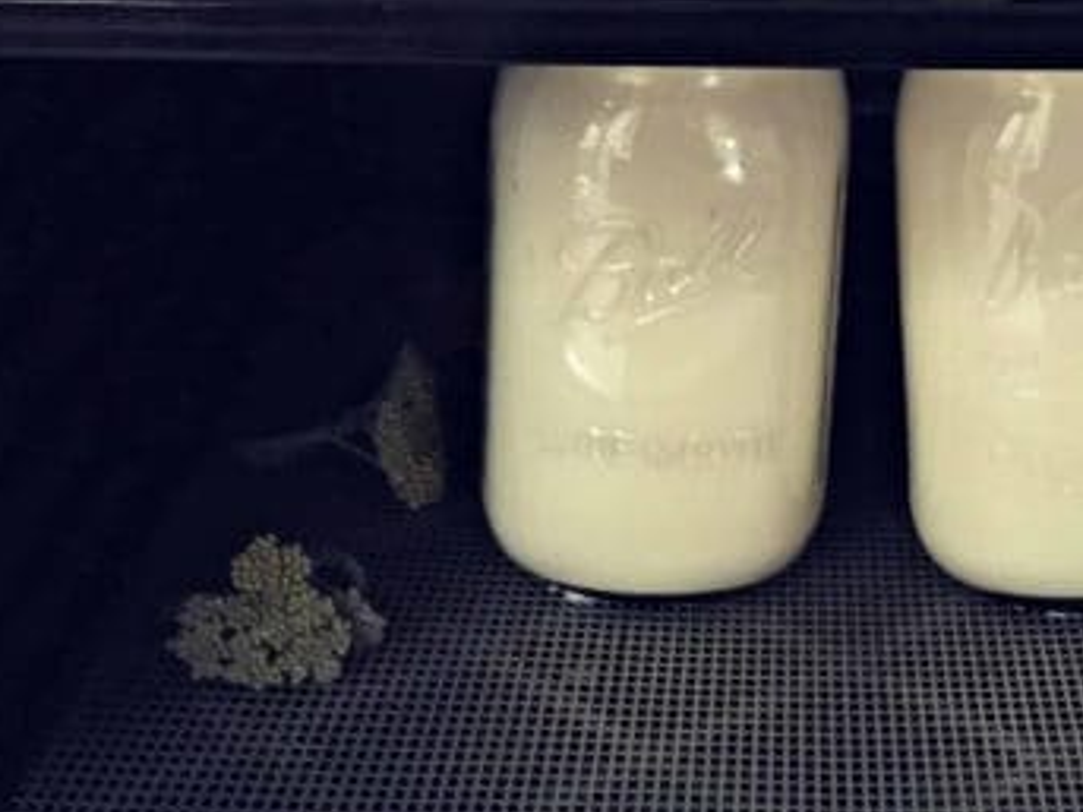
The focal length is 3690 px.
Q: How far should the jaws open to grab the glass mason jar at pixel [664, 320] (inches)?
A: Roughly 3.4 inches.
